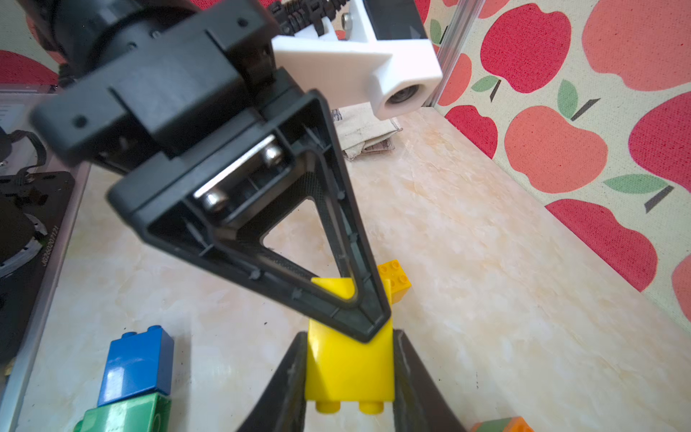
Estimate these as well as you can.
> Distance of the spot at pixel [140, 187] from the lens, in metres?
0.059 metres
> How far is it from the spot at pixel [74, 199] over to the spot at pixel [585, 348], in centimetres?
63.5 centimetres
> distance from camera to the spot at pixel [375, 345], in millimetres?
81 millimetres
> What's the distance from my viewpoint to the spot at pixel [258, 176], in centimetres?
7.2 centimetres
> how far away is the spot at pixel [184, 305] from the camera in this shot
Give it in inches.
9.1 inches
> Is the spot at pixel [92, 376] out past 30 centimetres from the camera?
No
